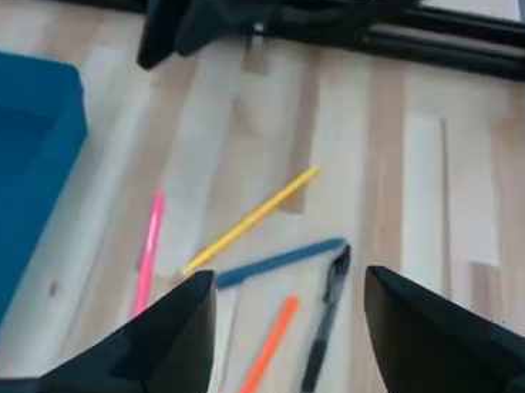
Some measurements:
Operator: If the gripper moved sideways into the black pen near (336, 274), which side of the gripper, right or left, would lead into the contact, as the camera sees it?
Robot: right
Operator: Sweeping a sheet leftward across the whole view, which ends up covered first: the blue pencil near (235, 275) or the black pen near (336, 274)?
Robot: the black pen
